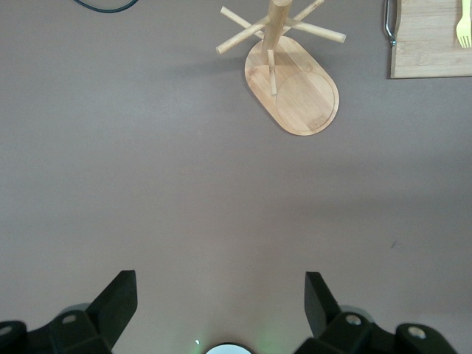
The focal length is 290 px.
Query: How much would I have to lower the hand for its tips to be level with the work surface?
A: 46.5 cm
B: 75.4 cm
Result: A
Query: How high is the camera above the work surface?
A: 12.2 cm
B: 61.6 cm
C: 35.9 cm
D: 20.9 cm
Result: B
